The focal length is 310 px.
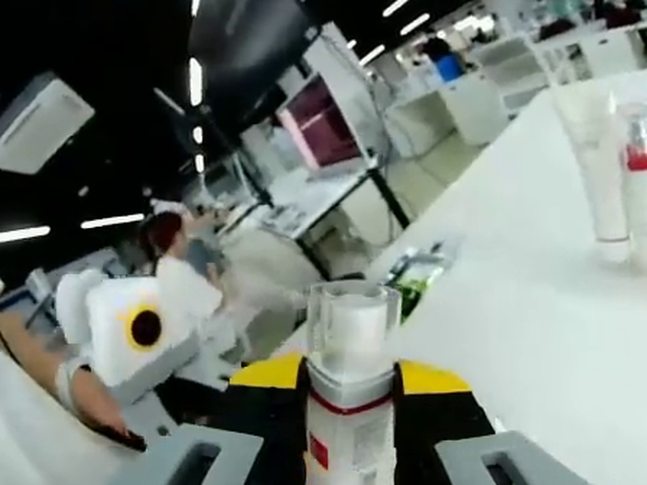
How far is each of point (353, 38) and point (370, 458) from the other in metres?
4.773

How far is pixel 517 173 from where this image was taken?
1.611 feet

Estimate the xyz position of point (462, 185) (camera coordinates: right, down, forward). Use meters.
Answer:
(0.298, -0.120, 0.601)

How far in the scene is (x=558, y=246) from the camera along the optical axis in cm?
29.7

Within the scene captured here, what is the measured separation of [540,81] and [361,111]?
4.905 feet

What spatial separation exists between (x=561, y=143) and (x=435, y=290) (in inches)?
16.82

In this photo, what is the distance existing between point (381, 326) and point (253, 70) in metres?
0.759

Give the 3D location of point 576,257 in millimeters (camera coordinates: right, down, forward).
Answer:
(288, 24, 263)

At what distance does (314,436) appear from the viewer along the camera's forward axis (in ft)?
0.337

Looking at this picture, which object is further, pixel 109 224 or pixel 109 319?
pixel 109 224

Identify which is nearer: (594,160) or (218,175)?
(594,160)

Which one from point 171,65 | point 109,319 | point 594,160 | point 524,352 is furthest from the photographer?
point 171,65

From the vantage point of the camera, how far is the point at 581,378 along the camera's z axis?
0.168 metres

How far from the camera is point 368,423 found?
9.6 cm

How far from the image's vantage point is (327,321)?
0.096 meters

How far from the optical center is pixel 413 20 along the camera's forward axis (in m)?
3.454

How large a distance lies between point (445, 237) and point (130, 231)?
15.321 feet

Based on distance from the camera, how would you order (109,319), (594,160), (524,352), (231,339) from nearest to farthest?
1. (109,319)
2. (594,160)
3. (524,352)
4. (231,339)

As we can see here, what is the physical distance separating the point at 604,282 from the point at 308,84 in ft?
2.239

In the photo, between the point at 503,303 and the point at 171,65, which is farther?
the point at 171,65

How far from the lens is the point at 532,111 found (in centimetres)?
67.9

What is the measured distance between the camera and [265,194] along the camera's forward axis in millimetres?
1554

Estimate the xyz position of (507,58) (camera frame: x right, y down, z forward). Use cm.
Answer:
(110.8, -112.0, 137.0)
